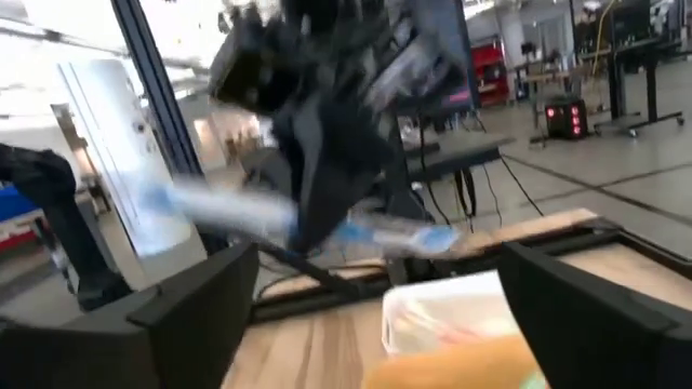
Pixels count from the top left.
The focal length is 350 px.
Question: Which one is less deep in the scene, pixel (399, 61) or pixel (80, 44)?
Answer: pixel (399, 61)

Question: Find the distance between pixel (462, 205) and the camera. Give it in meters. A rough figure will do.
Answer: approx. 1.6 meters

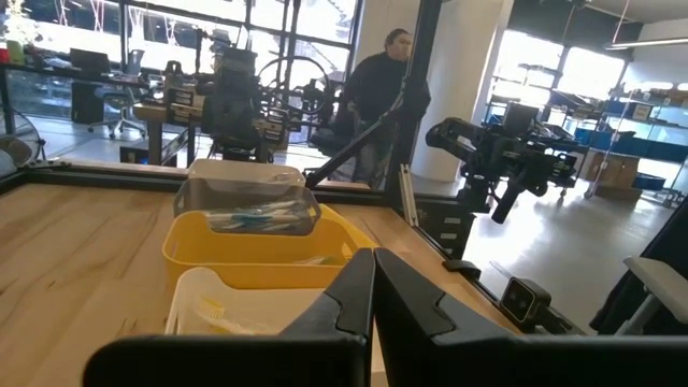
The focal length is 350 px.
Question: Which one is less deep in the scene, pixel (95, 313) or pixel (520, 74)?
Answer: pixel (95, 313)

Question: Find the distance between pixel (122, 110) and the camera. Give it in meters. A rough figure will do.
Answer: approx. 3.9 meters

